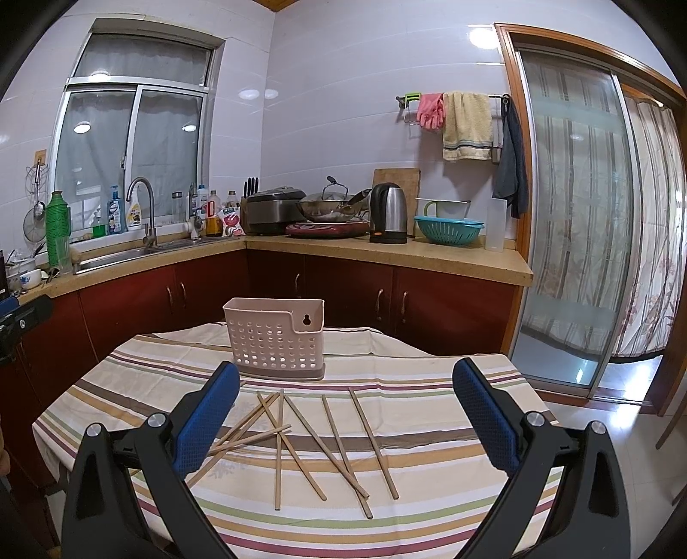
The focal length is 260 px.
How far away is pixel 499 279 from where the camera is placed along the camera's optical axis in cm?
62.1

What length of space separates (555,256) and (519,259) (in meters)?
0.64

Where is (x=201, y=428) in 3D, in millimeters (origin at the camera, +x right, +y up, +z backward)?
(-49, -48, -72)

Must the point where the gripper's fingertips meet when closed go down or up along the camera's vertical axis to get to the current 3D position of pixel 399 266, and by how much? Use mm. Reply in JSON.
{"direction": "up", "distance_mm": 109}

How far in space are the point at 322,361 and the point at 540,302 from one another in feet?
4.51

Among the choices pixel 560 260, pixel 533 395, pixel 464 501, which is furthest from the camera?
pixel 560 260

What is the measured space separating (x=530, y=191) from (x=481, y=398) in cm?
124.0

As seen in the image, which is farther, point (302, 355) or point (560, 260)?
point (560, 260)

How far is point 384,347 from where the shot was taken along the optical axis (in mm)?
656

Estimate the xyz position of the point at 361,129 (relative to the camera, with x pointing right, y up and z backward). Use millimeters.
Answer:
(97, 917, -1306)

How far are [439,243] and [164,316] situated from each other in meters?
1.14

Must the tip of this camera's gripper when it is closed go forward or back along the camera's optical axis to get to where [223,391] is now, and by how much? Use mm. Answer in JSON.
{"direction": "back", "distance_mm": 36}

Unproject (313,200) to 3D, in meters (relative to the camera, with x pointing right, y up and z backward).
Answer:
(-0.140, 0.397, -1.118)

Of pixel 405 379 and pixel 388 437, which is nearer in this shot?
pixel 388 437

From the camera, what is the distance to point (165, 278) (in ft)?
2.73

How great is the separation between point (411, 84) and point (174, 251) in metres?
1.42

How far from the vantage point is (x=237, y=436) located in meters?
0.34

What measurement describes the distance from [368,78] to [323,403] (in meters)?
1.64

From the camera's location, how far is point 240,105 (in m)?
1.48

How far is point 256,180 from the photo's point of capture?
4.680 ft

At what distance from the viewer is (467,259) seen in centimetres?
71.2

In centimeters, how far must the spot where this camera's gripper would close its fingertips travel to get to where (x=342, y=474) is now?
25.8

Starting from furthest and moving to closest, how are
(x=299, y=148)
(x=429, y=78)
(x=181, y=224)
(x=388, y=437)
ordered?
(x=299, y=148)
(x=181, y=224)
(x=429, y=78)
(x=388, y=437)

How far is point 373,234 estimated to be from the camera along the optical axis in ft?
3.20

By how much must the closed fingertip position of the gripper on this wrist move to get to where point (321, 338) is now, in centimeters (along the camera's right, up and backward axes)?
(-4.3, -5.2, -34.7)

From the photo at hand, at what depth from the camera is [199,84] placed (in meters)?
1.27
